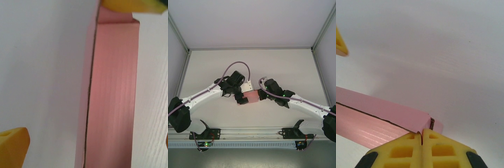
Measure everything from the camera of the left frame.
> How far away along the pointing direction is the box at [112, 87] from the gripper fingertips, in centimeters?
About 2.5 cm, forward only.
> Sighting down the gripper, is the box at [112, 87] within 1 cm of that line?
No
